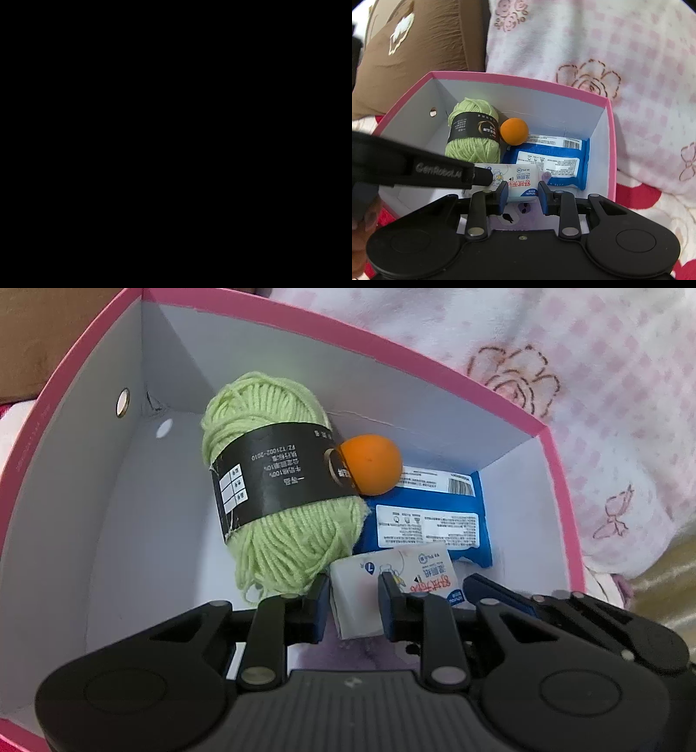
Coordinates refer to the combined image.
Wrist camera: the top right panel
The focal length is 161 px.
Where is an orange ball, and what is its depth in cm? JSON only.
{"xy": [514, 131], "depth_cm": 19.6}
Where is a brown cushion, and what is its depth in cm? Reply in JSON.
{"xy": [417, 43], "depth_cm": 19.2}
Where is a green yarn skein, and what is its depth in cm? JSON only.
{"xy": [474, 140], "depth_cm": 16.7}
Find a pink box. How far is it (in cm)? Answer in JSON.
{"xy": [524, 80], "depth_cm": 17.1}
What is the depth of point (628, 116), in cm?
16.6
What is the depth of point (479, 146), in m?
0.166
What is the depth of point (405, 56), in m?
0.206
